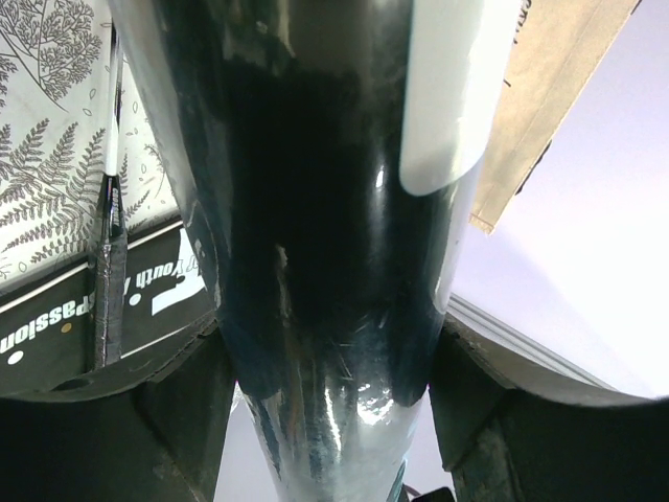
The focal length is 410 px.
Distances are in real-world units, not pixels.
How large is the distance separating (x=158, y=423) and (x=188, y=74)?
61 mm

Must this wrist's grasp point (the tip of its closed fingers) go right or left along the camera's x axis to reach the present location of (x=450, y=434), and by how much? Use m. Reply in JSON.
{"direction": "right", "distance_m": 0.032}

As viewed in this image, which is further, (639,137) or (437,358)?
(639,137)

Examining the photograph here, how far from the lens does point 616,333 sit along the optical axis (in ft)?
2.631

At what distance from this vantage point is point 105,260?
0.296 meters

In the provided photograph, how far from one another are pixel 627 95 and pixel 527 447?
597mm

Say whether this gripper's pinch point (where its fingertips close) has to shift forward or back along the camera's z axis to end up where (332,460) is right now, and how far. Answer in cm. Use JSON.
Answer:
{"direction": "back", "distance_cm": 2.3}

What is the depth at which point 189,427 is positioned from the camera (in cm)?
9.2

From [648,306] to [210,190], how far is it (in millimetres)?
862

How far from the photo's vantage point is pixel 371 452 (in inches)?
5.04

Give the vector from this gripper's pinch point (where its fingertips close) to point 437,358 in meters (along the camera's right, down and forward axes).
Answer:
(0.031, 0.011, -0.031)

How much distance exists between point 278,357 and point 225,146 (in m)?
0.053

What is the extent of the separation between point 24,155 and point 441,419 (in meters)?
0.272

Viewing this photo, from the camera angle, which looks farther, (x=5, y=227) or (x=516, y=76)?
(x=516, y=76)

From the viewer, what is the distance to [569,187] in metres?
0.642

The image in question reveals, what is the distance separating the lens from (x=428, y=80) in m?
0.061

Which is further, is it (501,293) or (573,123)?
(501,293)

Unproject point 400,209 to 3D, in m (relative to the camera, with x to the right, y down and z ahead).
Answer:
(0.012, -0.008, 0.074)

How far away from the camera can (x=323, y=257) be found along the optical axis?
0.256 ft

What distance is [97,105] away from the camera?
0.866ft

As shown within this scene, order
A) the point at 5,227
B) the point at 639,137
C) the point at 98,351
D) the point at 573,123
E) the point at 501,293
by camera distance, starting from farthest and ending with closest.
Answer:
the point at 501,293, the point at 573,123, the point at 639,137, the point at 98,351, the point at 5,227

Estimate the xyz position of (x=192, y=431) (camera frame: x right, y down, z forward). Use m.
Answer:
(-0.033, 0.041, 0.094)

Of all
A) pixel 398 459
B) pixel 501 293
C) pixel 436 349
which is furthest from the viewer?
pixel 501 293

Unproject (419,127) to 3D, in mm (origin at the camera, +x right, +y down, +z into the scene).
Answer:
(14, -21, 66)

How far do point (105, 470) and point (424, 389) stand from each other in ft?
0.297

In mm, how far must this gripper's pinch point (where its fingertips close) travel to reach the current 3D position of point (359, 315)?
62

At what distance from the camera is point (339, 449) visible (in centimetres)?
12.2
